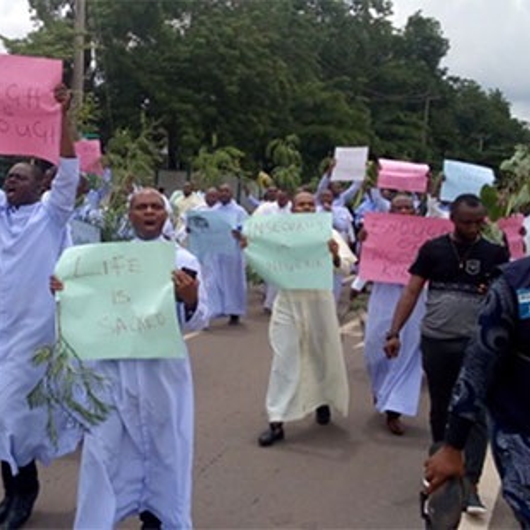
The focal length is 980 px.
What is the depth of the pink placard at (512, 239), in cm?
782.0
